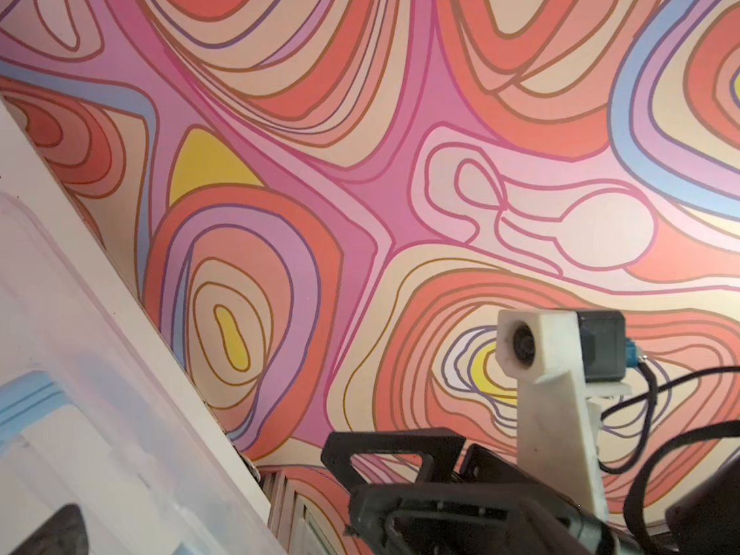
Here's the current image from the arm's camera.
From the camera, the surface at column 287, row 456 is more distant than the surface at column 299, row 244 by 12 centimeters.
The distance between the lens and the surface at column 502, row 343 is 24 centimeters.
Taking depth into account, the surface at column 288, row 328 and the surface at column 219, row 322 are 9 centimeters apart.
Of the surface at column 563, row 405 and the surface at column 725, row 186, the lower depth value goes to the surface at column 563, row 405.
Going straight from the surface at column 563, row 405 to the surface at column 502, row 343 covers 4 centimeters.
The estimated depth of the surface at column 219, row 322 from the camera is 55 centimeters.
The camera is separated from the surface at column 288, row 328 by 55 centimeters.
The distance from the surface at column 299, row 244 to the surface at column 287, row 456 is 31 centimeters.
